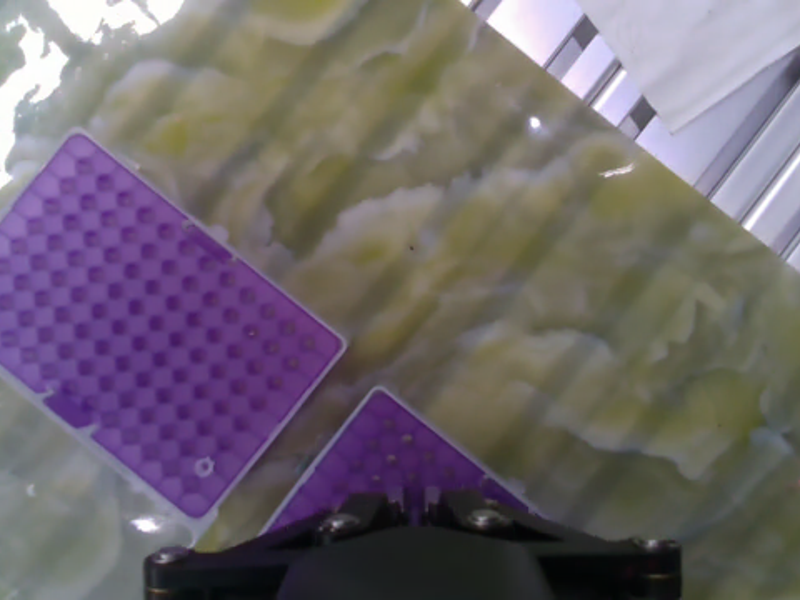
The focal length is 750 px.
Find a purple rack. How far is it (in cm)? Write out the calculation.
Position in the image: (139, 330)
Endpoints: (1, 222), (273, 437)
Apparent size = sqrt((273 - 1)**2 + (437 - 222)**2) = 347 px
Actual size ~ 11.9 cm
Distance from the camera = focal length * actual size / apparent size = 750 * 11.9 / 347 = 25.7 cm
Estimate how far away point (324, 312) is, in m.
0.307
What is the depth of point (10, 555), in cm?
30.0
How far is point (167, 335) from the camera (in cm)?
26.0
